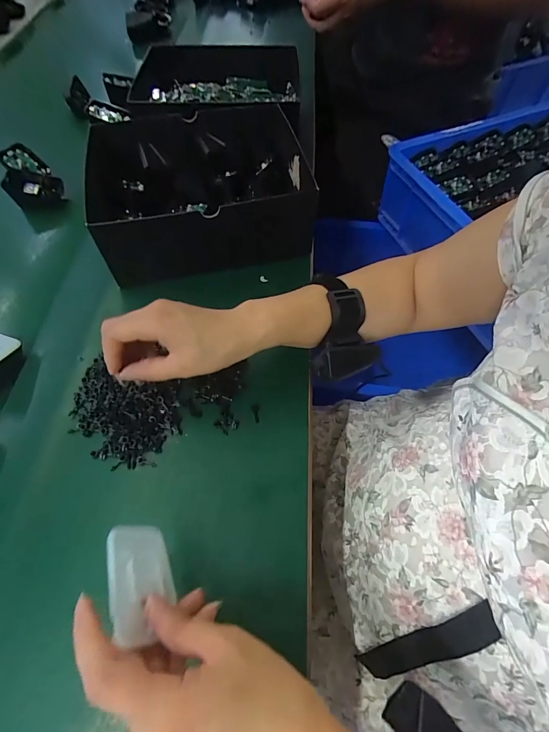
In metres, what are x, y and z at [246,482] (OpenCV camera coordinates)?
(-0.025, 0.104, 0.325)

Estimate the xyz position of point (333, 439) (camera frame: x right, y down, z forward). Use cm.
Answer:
(7.6, 9.5, 47.1)

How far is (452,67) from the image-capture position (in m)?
0.630

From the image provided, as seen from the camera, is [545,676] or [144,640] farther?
[144,640]

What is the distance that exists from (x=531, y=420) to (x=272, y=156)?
0.437 metres

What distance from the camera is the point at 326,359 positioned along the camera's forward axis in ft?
1.083

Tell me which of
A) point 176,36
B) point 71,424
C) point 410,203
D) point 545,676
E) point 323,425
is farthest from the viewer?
point 176,36

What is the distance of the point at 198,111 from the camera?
0.450m

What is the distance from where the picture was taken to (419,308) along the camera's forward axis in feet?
1.142

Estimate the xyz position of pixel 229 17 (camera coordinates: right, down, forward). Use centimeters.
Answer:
(-10.0, -76.5, 79.5)

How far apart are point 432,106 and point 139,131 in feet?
1.899

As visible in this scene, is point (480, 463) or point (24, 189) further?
point (24, 189)

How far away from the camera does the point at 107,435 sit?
331 mm

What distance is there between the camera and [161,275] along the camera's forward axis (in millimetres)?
414

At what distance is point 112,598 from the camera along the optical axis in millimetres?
213

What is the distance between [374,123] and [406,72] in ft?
0.421

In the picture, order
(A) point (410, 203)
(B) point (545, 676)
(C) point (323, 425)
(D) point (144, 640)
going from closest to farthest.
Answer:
(B) point (545, 676) → (D) point (144, 640) → (C) point (323, 425) → (A) point (410, 203)

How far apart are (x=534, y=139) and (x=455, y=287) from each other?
0.547 m

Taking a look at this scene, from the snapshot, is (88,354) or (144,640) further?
(88,354)

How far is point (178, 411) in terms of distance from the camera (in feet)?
1.134

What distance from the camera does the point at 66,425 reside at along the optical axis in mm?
339

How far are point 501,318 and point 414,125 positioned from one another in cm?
71.1

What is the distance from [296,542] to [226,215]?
31.9 centimetres
